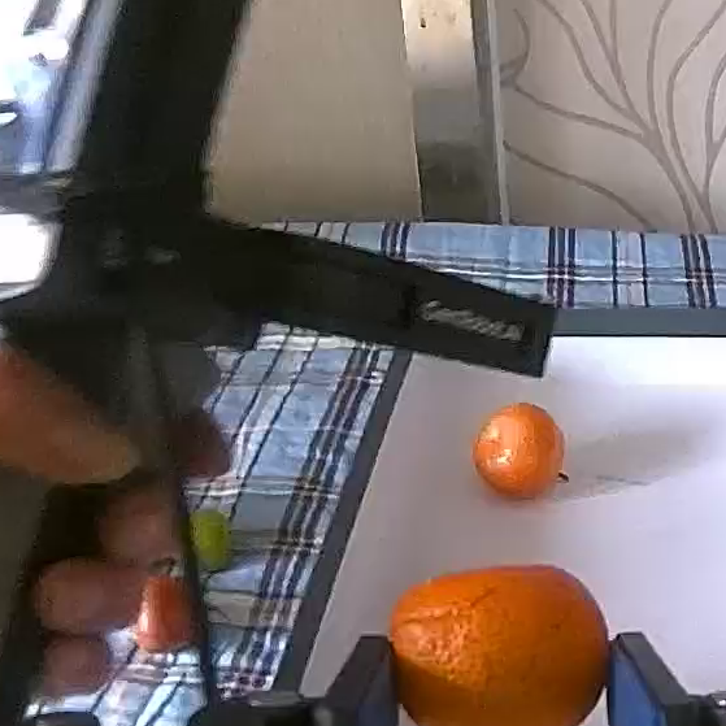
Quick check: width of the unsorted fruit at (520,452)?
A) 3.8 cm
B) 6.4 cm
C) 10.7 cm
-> A
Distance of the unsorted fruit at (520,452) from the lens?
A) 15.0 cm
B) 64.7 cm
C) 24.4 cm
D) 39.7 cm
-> D
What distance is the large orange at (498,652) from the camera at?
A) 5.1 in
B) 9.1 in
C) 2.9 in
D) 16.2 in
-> A
